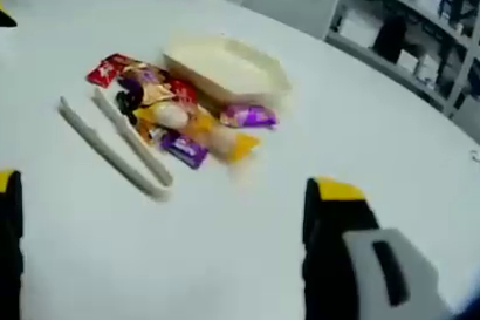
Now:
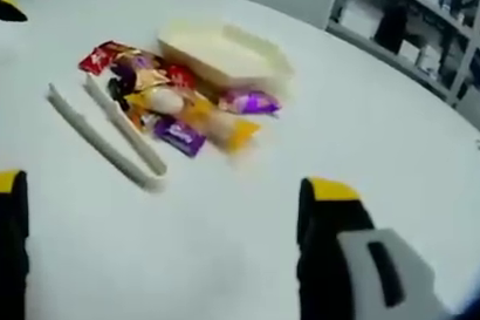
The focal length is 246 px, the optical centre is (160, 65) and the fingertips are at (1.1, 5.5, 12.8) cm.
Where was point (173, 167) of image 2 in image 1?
[179, 178]
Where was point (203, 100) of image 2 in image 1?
[205, 114]
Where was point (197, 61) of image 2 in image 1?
[200, 76]
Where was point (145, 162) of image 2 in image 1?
[153, 173]
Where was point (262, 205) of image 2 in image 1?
[260, 214]
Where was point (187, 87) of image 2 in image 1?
[191, 102]
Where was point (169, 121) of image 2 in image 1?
[174, 135]
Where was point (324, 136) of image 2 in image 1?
[320, 149]
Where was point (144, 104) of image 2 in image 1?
[151, 119]
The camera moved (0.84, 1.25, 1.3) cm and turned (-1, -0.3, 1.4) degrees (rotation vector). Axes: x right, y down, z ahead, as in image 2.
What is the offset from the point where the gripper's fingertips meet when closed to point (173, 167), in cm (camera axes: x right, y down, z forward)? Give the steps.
Match in image 1: (179, 178)
Lens distortion: small
Without the rotation = (179, 178) rotated by (1, 0.3, -1.4) degrees = (183, 172)
Parallax in x = 183 - 173 = 10 px
Pixels from centre = 183 - 160 = 23 px
Depth = (focal length × move right - pixels from centre × move ahead) / parallax = (246 × 0.84 - 23 × 1.3) / 10 = (206.64 - 29.9) / 10 = 176.74 / 10 = 17.7 cm
Right of the camera ≈ 1.0 cm
Down from the camera ≈ 7.8 cm
From the fingertips = (right, down, depth) - fingertips = (1.0, 7.8, 17.7) - (1.1, 5.5, 12.8) = (-0.1, 2.3, 4.9) cm
Is that point where the fingertips would close? no
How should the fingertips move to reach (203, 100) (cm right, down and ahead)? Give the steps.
Match in image 1: (205, 114)
Lens distortion: small
Without the rotation = (205, 114) rotated by (1, 0.3, -1.4) degrees = (207, 108)
Parallax in y = 108 - 100 = 8 px, too small to triangulate
Depth ≈ 22.8 cm
Right of the camera = (x - centre x) × depth / focal length = (203 - 160) × 22.8 / 246 = 4.0 cm
Down from the camera = (y - centre y) × depth / focal length = (100 - 65) × 22.8 / 246 = 3.2 cm
From the fingertips = (right, down, depth) - fingertips = (4.0, 3.2, 22.8) - (1.1, 5.5, 12.8) = (2.9, -2.3, 10.0) cm
Is that point where the fingertips would close? no
